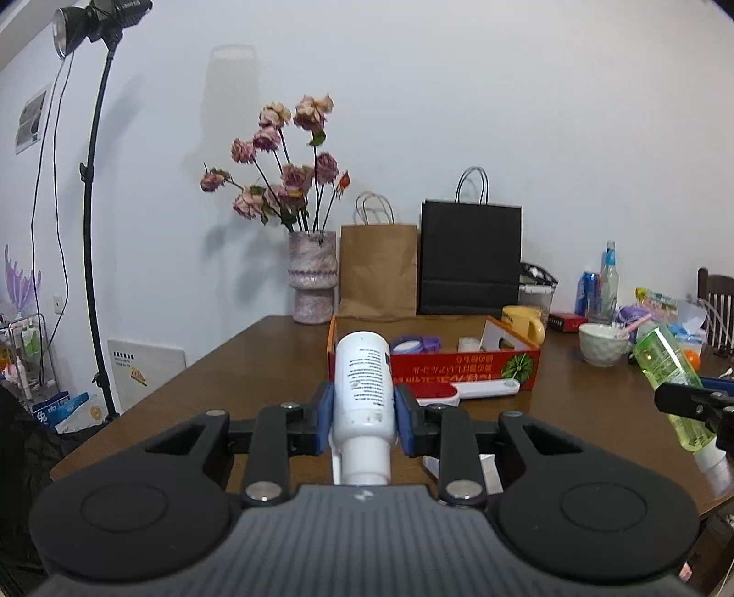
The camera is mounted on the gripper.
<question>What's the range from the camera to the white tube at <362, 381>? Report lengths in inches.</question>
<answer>5.4in.</answer>
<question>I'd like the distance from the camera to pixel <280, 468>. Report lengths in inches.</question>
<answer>2.7in.</answer>
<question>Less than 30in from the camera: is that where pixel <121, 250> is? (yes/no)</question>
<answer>No.</answer>
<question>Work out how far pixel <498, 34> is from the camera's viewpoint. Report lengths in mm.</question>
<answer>759mm.</answer>
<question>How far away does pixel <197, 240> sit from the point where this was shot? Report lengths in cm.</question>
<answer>98.9cm.</answer>
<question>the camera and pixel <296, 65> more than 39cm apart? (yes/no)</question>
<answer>Yes.</answer>
